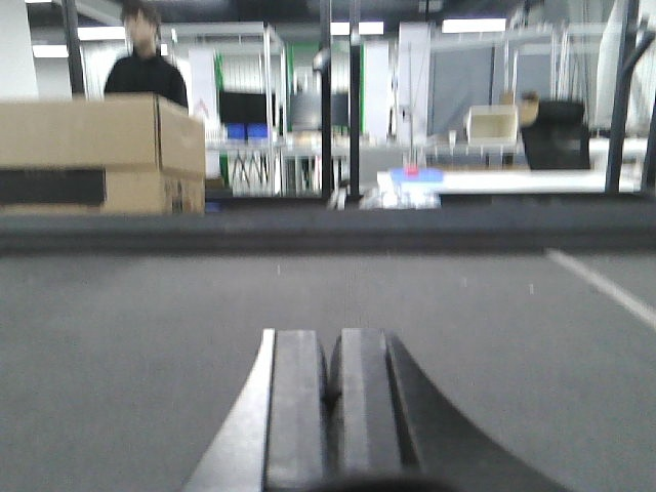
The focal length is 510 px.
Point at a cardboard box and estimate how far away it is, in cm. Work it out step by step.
Pixel: (119, 154)
Edges: (102, 101), (102, 211)
Size in pixels = 211 − 101 = 110 px
True size ≈ 20.4 cm
Depth = focal length × true size / size in pixels = 510 × 20.4 / 110 = 94.6 cm
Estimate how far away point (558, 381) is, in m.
0.472
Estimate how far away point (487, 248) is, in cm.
92.4
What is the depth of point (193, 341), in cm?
57.3
